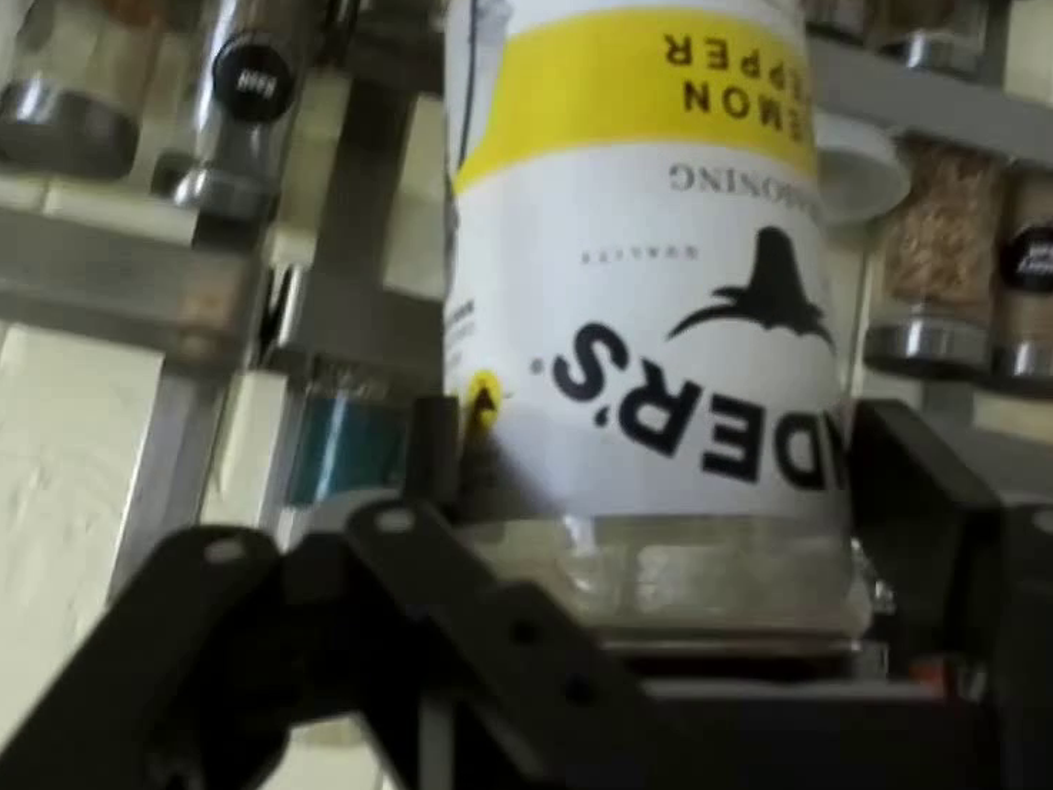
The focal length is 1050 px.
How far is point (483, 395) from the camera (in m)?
0.153
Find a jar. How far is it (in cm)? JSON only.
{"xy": [639, 339], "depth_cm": 14.4}
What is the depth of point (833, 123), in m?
0.356
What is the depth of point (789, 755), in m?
0.088
